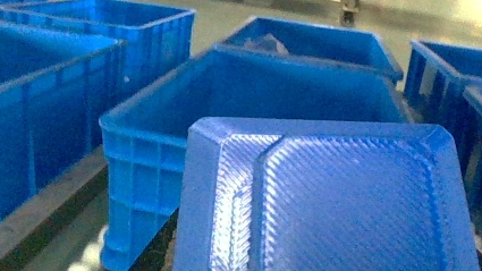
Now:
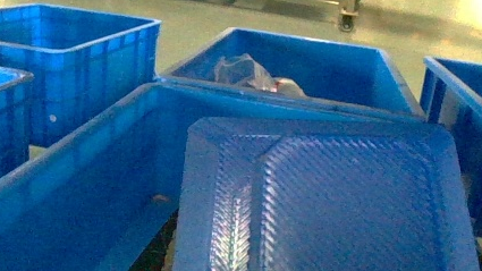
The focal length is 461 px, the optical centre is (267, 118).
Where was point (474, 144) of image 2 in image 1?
[442, 98]
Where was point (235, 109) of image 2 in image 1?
[268, 67]
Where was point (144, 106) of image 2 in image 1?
[206, 62]
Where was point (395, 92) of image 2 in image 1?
[384, 61]
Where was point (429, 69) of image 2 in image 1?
[413, 49]
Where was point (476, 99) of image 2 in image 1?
[444, 64]
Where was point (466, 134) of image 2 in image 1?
[438, 92]
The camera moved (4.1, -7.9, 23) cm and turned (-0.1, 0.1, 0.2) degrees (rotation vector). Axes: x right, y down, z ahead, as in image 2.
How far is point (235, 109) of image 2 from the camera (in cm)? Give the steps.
Same point in image 1: (268, 67)
Lens distortion: small
With the camera's turn undone = (268, 67) rotated by (0.1, -0.1, -0.2) degrees = (267, 66)
Parallax in y = 66 - 109 = -43 px
Pixels from centre = 66 - 118 = -52 px
Depth = (focal length · move down - pixels from centre · move ahead) / parallax = (461 · (-7.9) - (-52) · 23) / (-43) = (-3641.9 - (-1196)) / (-43) = -2445.9 / (-43) = 56.9 cm
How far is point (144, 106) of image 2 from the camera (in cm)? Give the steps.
Same point in image 1: (206, 62)
Lens distortion: small
With the camera's turn undone = (206, 62) rotated by (0.1, -0.1, -0.2) degrees = (205, 61)
Parallax in x = 205 - 144 = 61 px
Pixels from centre = 205 - 267 = -62 px
Depth = (focal length · move right - pixels from centre · move ahead) / parallax = (461 · 4.1 - (-62) · 23) / 61 = (1890.1 - (-1426)) / 61 = 3316.1 / 61 = 54.4 cm
